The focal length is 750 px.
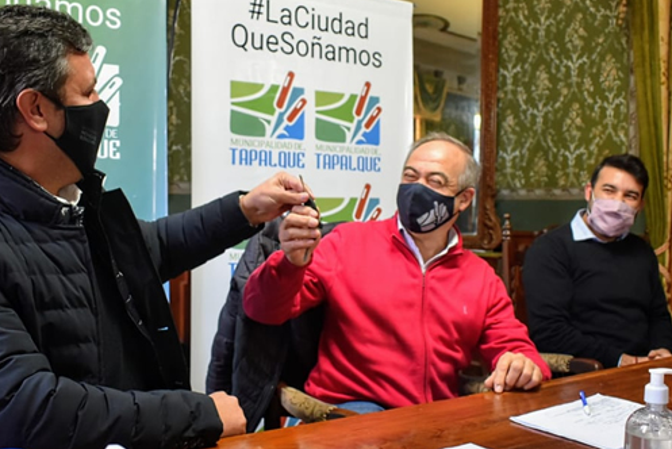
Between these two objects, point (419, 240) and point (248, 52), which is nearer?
point (419, 240)

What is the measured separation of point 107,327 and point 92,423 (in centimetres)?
31

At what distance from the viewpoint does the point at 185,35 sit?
4208 mm

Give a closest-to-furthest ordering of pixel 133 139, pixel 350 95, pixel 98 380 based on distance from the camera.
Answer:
pixel 98 380 < pixel 133 139 < pixel 350 95

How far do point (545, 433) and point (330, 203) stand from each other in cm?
182

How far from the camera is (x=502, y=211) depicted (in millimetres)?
4808

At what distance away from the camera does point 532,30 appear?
183 inches

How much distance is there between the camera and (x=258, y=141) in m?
2.89

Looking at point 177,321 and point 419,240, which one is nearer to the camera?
point 419,240

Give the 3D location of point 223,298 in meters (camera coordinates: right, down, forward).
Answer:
(-0.43, 0.28, 2.86)

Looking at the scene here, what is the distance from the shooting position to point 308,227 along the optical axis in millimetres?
1759

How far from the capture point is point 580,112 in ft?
14.7

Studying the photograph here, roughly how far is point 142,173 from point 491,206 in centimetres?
264

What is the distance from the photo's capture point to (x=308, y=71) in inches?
119

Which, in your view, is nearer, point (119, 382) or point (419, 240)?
point (119, 382)

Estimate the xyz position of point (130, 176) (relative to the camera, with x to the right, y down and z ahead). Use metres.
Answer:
(-0.72, -0.17, 2.64)

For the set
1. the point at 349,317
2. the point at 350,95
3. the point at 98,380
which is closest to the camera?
the point at 98,380

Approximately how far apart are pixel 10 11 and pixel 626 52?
372 cm

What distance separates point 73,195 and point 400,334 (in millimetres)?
950

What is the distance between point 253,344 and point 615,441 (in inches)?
39.3

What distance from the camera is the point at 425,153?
2214 millimetres

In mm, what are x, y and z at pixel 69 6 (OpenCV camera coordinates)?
(-885, -725, 2508)

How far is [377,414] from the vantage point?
1.49m
